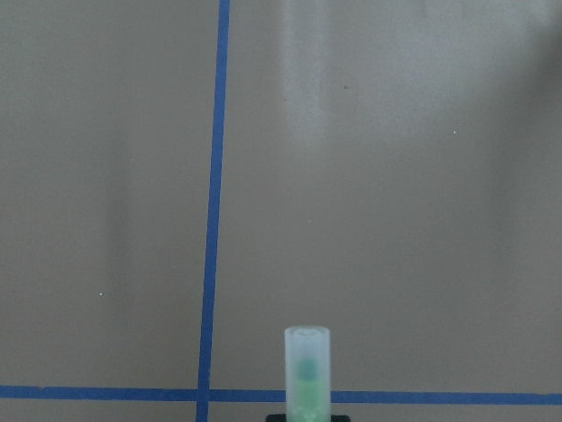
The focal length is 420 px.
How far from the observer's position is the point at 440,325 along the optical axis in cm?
38.4

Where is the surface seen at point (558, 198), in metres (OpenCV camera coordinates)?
(0.271, -0.012, 0.410)

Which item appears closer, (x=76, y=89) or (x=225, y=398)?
(x=225, y=398)

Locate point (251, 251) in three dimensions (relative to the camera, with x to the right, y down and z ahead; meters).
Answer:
(-0.027, 0.036, 0.379)

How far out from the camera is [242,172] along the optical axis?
38.8 centimetres

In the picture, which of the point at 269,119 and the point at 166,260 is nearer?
the point at 166,260

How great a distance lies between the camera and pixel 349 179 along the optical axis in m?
0.395

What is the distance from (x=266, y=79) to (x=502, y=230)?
10.52 inches

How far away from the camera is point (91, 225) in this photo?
370 mm

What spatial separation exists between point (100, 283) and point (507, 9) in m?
0.479

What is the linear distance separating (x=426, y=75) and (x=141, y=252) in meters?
0.319

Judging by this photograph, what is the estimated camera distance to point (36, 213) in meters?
0.368

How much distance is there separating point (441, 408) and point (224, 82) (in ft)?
1.172

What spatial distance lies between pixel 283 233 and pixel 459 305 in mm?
176

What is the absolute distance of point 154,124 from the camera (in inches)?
15.22

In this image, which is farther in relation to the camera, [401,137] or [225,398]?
[401,137]

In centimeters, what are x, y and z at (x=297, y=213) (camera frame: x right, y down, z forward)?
(1.5, 0.2, 38.7)

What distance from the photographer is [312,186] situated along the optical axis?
0.392 m

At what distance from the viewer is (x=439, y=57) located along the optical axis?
1.375ft

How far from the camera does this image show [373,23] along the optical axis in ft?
1.372

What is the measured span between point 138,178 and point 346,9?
0.260 metres
